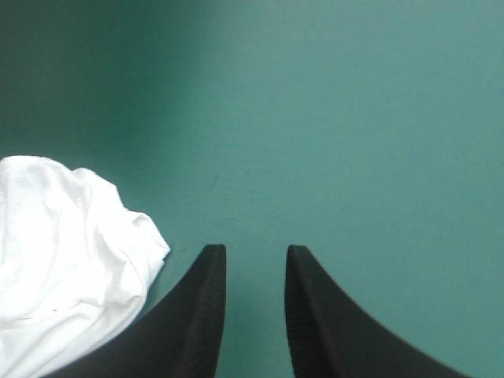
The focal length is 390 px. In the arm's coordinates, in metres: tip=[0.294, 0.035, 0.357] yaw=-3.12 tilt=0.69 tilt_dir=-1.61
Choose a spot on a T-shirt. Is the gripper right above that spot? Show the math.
T-shirt: pixel (64, 252)
Going straight down, the gripper lands at: (235, 291)
Gap right in the image ≈ -0.170 m
Gap up in the image ≈ 0.035 m
Image right, in the arm's axes = (cos(yaw), sin(yaw)) = (cos(-3.12), sin(-3.12)) = (-1.000, -0.022)
Image up, in the arm's axes = (-sin(yaw), cos(yaw)) = (0.022, -1.000)
Move = gap right * image right + gap up * image up = -0.170 * (-1.000, -0.022) + 0.035 * (0.022, -1.000) = (0.171, -0.031) m
New position = tip + move = (0.294, 0.035) + (0.171, -0.031) = (0.465, 0.004) m
Length of the move = sqrt(0.171^2 + (-0.031)^2) = 0.174 m
Lined up (within 0.02 m)? 0.174 >= 0.02, so no
